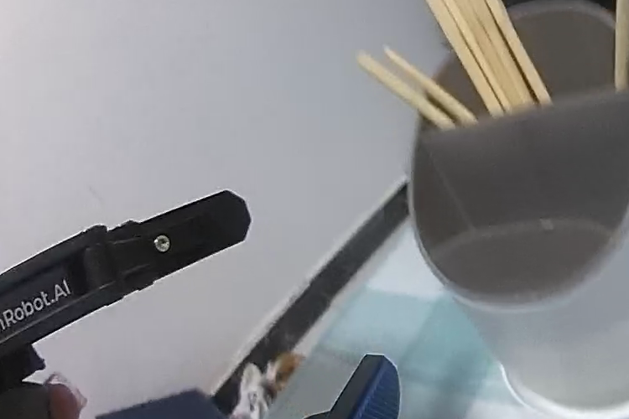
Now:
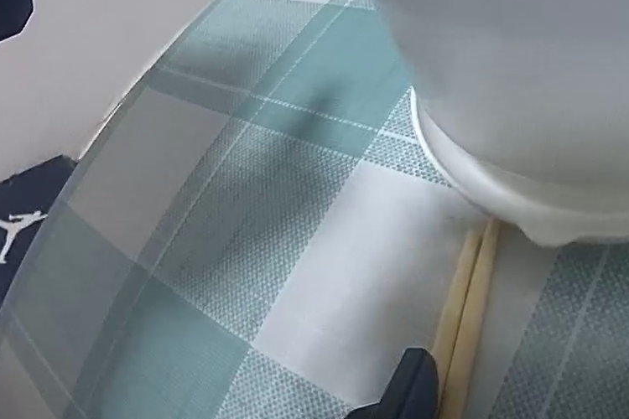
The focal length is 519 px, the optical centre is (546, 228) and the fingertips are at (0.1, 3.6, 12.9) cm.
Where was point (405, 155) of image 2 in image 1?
[499, 394]
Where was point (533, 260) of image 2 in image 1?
out of view
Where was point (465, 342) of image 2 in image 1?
out of view
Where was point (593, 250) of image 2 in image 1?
out of view
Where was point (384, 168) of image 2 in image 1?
[488, 402]
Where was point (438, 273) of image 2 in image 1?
out of view
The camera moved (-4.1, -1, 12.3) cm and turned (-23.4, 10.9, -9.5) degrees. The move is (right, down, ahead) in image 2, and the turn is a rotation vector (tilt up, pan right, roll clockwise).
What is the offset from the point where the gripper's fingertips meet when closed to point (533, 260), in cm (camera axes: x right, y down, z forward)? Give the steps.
Same point in image 1: out of view, so can't triangulate
Estimated depth ≈ 14.1 cm
Right of the camera = (x - centre x) × depth / focal length = (533 - 546) × 14.1 / 519 = -0.4 cm
Down from the camera = (y - centre y) × depth / focal length = (260 - 228) × 14.1 / 519 = 0.9 cm
Offset = (right, down, depth) - fingertips = (-0.4, 0.9, 14.1) - (0.1, 3.6, 12.9) = (-0.5, -2.7, 1.2) cm
Is that point where the fingertips would close? no
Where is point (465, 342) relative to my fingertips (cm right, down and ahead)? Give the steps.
Same point in image 1: out of view, so can't triangulate
Estimated depth ≈ 13.0 cm
Right of the camera = (x - centre x) × depth / focal length = (465 - 546) × 13.0 / 519 = -2.0 cm
Down from the camera = (y - centre y) × depth / focal length = (342 - 228) × 13.0 / 519 = 2.9 cm
Offset = (right, down, depth) - fingertips = (-2.0, 2.9, 13.0) - (0.1, 3.6, 12.9) = (-2.1, -0.7, 0.1) cm
Is that point where the fingertips would close? maybe
